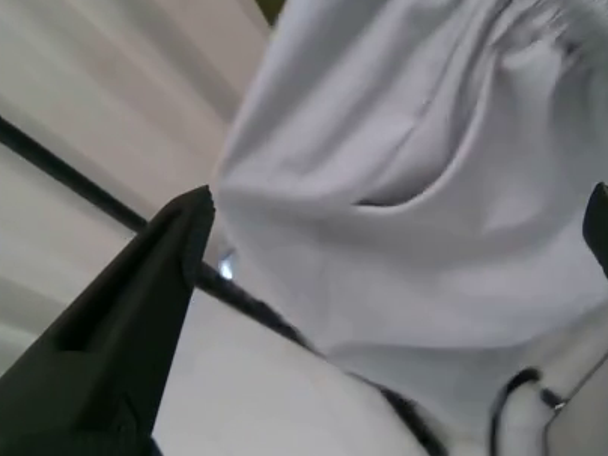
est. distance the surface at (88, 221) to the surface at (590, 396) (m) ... 1.24
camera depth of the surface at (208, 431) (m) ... 1.41
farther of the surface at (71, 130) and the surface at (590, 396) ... surface at (71, 130)
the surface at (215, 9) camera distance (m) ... 1.23
